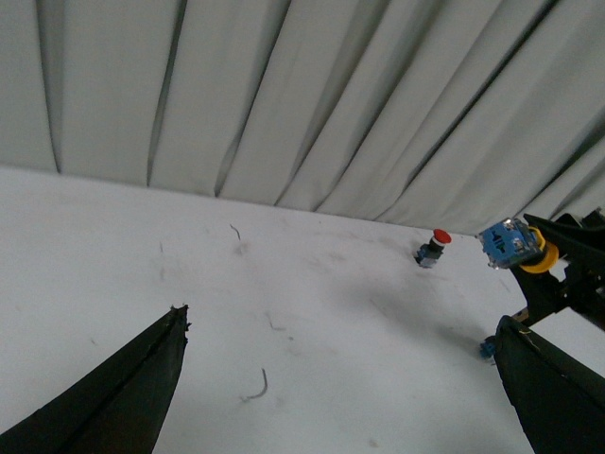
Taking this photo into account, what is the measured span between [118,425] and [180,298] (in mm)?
432

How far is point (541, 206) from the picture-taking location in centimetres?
86.9

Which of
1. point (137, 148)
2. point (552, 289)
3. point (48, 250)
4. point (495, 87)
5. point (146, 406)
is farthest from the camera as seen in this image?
point (495, 87)

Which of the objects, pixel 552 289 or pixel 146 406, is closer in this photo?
pixel 146 406

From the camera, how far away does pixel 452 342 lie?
60.5cm

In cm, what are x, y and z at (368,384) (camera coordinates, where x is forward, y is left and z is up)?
(48.6, -8.4, -19.7)

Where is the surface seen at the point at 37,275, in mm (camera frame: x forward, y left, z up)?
(433, 308, -51)

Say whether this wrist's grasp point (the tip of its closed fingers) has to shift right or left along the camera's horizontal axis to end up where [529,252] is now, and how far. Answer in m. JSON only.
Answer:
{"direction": "right", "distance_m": 0.197}

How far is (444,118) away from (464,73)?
77 mm

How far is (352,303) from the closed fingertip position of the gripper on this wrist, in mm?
505

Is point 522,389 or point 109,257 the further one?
point 109,257

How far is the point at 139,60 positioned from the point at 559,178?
0.849m

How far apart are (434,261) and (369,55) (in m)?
0.408

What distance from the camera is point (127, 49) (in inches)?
17.71

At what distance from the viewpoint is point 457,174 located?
73.5cm

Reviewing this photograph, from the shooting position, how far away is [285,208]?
724 millimetres

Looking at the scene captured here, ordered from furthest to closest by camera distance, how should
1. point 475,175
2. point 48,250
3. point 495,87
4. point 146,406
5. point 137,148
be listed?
point 475,175, point 495,87, point 137,148, point 48,250, point 146,406

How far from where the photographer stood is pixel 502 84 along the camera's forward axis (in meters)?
0.609

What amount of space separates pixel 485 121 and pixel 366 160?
0.726 ft

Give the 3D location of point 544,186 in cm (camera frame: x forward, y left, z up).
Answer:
(83.9, -54.4, 10.1)

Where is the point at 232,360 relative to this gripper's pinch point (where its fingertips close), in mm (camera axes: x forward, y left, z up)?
(338, 92, -129)

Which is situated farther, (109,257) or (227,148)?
(227,148)

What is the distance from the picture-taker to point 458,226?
0.876 meters

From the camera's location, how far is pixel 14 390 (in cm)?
33.8

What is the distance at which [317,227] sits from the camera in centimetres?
71.9

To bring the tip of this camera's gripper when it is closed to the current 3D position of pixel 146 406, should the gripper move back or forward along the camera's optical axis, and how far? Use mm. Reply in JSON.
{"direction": "back", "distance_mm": 23}

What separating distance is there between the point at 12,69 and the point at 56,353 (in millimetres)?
328
